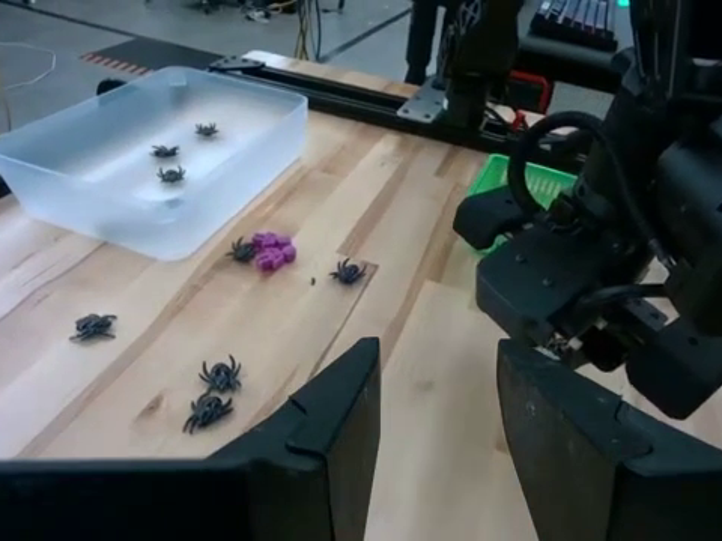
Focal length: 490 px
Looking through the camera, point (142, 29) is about 350 centimeters away.
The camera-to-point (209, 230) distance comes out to 45 centimeters.
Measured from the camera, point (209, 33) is 354 centimeters away.
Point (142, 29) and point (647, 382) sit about 405 centimeters from each other.
